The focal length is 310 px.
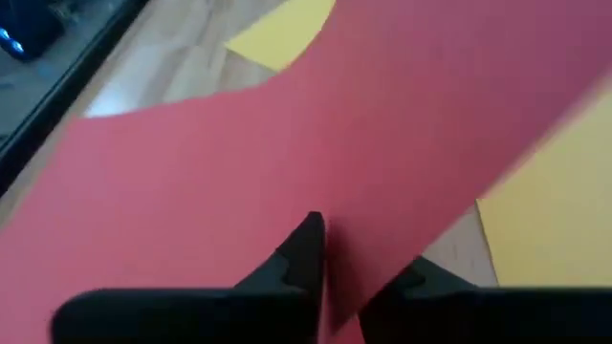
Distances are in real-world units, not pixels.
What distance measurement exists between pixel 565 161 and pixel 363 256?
16.1 centimetres

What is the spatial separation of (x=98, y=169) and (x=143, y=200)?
0.236 feet

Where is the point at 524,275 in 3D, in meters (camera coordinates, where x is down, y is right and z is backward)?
(0.047, 0.101, -0.143)

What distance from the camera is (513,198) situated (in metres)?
0.17

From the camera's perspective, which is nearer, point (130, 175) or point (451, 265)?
point (451, 265)

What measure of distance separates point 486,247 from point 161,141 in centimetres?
25.6

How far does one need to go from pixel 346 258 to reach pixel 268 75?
0.24 m

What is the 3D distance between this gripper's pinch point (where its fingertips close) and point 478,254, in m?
0.09

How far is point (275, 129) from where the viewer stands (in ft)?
0.80

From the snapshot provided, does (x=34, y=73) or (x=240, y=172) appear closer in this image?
(x=240, y=172)

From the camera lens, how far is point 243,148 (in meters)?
0.24

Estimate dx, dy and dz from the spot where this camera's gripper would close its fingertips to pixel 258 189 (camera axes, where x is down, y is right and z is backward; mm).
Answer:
(-9, -44, -102)

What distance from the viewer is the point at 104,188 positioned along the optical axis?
251 mm

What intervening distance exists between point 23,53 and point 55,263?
3615mm

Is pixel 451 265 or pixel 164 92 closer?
pixel 451 265

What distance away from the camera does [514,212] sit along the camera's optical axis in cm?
16.1

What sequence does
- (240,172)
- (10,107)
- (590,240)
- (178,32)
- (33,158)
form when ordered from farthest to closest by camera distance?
(10,107)
(178,32)
(33,158)
(240,172)
(590,240)

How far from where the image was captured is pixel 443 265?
156mm

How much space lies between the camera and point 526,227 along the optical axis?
15.5 centimetres

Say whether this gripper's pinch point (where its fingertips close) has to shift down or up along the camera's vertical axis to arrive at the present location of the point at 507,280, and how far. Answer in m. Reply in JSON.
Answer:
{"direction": "down", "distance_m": 0.031}

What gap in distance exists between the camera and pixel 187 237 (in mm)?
202

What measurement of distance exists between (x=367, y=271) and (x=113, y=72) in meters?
0.43

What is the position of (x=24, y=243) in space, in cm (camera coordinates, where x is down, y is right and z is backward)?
(5.2, -21.7, -23.4)

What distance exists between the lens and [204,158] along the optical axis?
0.801 ft

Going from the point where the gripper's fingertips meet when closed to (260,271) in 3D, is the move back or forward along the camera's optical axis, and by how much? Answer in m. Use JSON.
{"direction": "back", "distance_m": 0.047}

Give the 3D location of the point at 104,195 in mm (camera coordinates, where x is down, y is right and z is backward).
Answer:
(17, -163, -246)

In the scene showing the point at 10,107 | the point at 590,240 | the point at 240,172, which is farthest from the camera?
the point at 10,107
